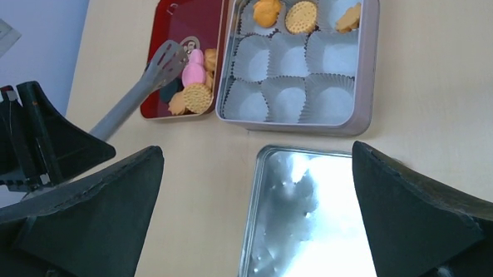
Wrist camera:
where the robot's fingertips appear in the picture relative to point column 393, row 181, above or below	Above.
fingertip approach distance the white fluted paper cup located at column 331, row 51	23.2 cm.
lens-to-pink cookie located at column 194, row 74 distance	49.1 cm.
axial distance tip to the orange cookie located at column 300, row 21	28.3 cm.
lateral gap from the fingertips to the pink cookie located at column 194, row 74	10.2 cm left.
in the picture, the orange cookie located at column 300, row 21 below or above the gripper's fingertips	Above.
